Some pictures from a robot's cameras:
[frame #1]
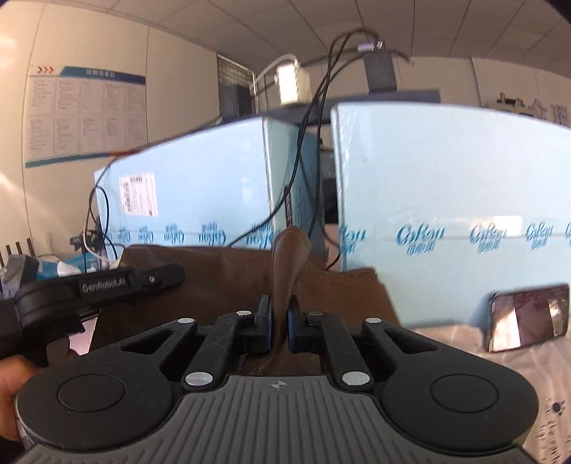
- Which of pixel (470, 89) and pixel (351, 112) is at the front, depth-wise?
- Pixel (351, 112)
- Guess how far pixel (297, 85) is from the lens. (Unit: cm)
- 29.5 cm
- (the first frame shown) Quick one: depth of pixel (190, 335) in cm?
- 7.8 cm
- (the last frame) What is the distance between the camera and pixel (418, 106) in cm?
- 20.8 cm
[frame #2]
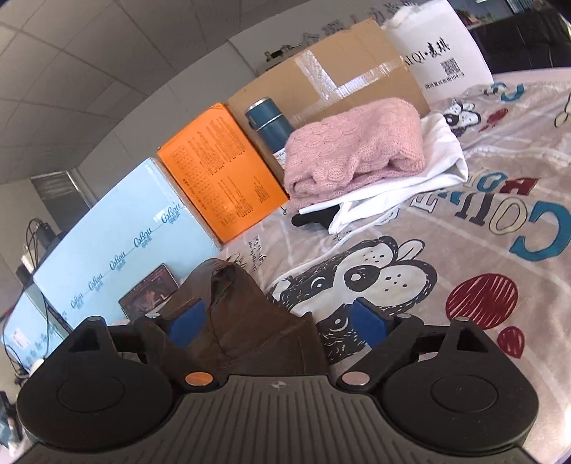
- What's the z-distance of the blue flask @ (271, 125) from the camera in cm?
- 48.6 cm
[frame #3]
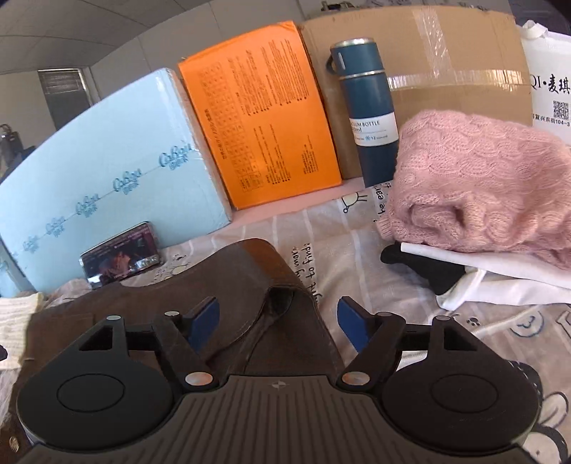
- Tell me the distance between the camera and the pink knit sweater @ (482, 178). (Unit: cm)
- 16.5 cm
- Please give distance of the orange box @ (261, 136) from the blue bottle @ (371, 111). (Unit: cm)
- 17.9 cm
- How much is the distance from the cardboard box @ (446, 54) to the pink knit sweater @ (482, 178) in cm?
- 28.6 cm
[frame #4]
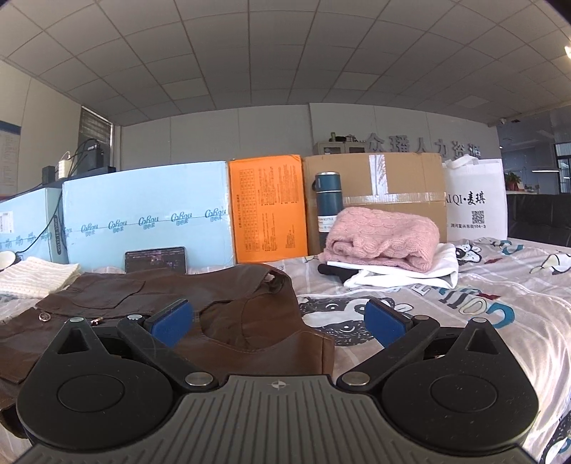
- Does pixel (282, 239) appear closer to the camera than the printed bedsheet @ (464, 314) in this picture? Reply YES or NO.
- NO
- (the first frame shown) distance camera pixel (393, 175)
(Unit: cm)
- 23.3 cm
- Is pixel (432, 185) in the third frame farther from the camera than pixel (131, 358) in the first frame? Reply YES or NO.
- YES
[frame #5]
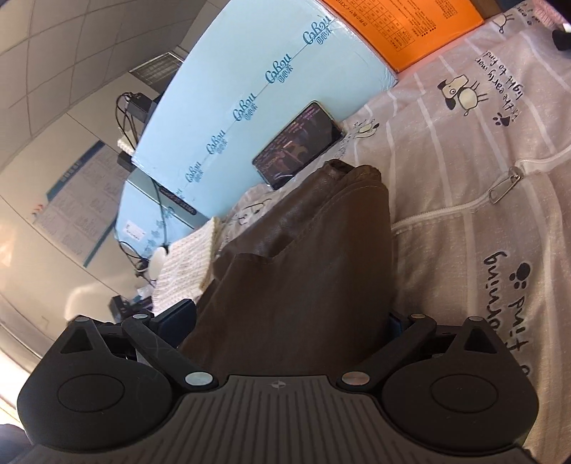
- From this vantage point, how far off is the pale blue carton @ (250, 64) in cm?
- 34.8 cm
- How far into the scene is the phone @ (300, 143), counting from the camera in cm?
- 40.7 cm
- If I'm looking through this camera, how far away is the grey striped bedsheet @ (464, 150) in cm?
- 14.6 cm
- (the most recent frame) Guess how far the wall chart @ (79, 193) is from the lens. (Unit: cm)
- 195.9 cm
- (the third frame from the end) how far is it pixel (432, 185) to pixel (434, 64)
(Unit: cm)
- 29.0 cm
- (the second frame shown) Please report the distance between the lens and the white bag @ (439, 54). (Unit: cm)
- 45.3 cm
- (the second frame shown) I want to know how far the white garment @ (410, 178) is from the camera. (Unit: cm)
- 27.1 cm
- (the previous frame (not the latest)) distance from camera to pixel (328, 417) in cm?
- 4.5 cm
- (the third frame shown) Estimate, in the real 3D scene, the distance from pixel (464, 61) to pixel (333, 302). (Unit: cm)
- 42.8 cm
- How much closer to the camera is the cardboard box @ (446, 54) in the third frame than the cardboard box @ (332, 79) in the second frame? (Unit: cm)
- 22.3 cm
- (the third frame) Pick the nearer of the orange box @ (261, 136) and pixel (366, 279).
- Pixel (366, 279)
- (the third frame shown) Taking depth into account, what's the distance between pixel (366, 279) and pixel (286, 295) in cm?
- 7.5 cm
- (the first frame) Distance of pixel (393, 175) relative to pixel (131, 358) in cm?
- 24.7 cm
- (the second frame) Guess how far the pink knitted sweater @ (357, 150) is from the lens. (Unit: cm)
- 28.5 cm
